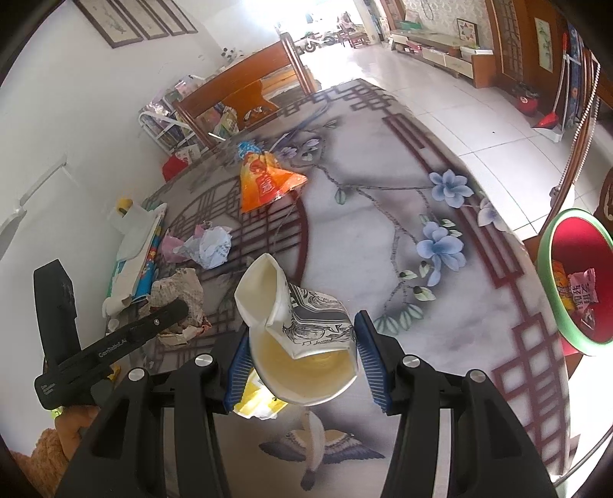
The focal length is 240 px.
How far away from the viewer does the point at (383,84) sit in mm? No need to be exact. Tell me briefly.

Its depth is about 1912mm.

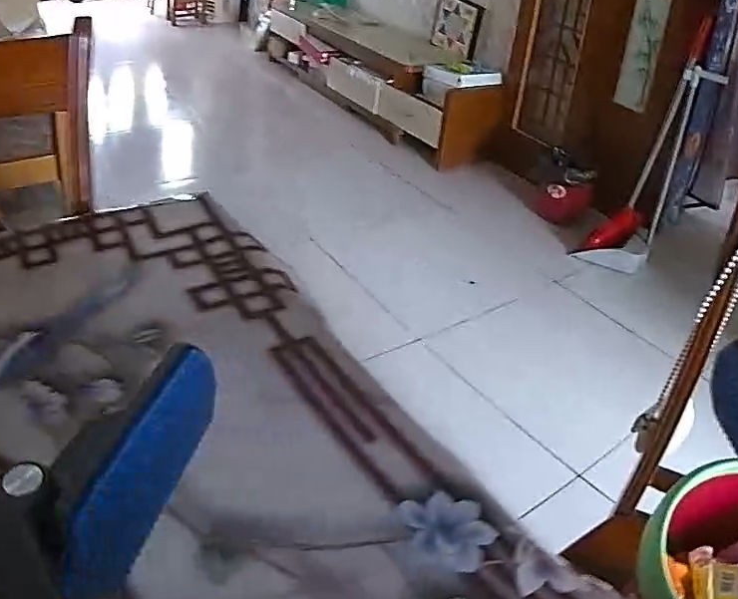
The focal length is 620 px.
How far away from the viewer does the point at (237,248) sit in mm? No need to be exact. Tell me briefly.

Its depth is about 627mm.

